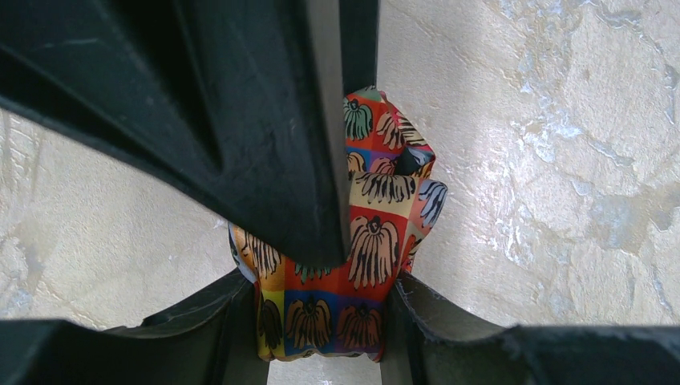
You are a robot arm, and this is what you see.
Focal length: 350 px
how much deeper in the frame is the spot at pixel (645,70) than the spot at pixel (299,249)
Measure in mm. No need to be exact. About 74 mm.
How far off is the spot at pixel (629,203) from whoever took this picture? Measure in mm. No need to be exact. About 153 mm.
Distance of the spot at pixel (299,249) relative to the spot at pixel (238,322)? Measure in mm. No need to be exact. About 20 mm.
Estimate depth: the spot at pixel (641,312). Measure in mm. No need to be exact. About 152 mm.
